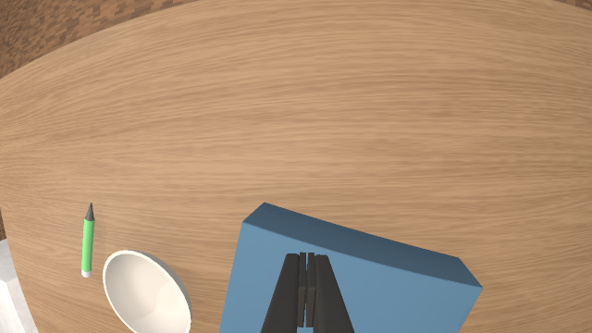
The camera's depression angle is 78°.
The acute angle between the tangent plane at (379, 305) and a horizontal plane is 0°.
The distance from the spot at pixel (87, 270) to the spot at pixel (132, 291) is 0.063 m.
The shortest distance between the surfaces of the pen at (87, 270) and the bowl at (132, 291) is 0.043 m.
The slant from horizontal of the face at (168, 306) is 1°.
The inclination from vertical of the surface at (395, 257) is 0°.
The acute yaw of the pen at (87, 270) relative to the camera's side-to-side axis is 69°.
